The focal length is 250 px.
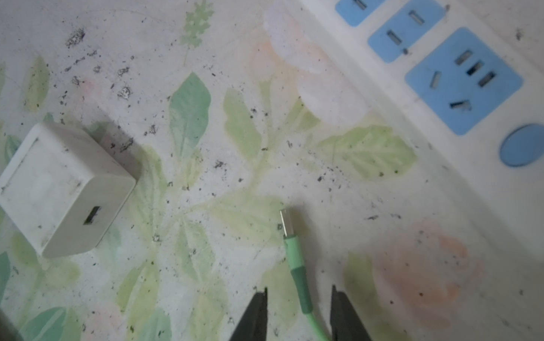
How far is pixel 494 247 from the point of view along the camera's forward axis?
0.366 ft

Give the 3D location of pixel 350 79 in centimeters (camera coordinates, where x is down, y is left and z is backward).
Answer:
(-4.8, -4.5, -13.5)

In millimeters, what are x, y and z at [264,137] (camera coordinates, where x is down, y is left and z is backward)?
(-19, 4, -154)

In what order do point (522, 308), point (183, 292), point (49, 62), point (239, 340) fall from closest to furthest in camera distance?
point (239, 340) < point (522, 308) < point (183, 292) < point (49, 62)

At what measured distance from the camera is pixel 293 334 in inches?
5.35

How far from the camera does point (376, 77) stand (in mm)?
110

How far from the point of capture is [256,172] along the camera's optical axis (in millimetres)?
153

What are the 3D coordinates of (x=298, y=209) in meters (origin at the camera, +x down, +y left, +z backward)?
(0.020, -0.016, -0.142)

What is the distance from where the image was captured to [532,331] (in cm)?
10.4

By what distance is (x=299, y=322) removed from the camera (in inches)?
5.34

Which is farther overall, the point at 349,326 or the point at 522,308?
the point at 522,308

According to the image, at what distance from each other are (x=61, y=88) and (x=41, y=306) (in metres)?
0.144

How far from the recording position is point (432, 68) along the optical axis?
10.2cm

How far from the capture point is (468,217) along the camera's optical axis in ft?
0.379

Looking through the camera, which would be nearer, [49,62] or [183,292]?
[183,292]

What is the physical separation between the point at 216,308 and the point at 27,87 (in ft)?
0.726

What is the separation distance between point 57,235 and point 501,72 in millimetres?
233

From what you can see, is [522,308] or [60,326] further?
[60,326]

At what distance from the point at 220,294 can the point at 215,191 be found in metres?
0.055

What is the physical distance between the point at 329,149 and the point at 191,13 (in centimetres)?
13.5

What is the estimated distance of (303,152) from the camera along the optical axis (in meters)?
0.145

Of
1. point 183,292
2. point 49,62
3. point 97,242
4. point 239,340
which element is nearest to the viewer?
point 239,340

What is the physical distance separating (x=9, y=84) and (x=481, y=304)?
1.159ft
